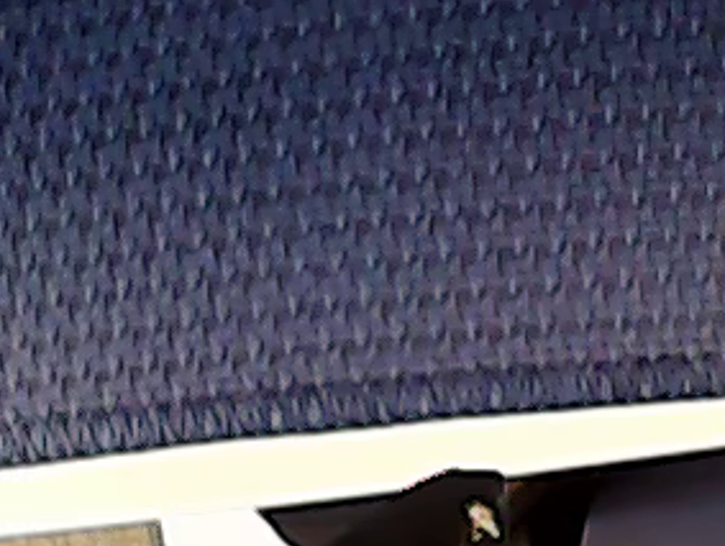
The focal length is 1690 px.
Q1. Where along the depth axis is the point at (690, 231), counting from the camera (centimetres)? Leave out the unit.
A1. 30.1

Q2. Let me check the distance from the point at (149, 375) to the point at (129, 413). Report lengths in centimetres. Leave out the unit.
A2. 0.9

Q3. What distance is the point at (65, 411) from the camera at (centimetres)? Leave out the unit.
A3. 32.2

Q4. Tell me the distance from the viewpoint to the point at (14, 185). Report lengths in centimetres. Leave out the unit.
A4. 31.5

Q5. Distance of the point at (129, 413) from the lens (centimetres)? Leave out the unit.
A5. 32.1

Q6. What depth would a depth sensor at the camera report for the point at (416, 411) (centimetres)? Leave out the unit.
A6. 31.3

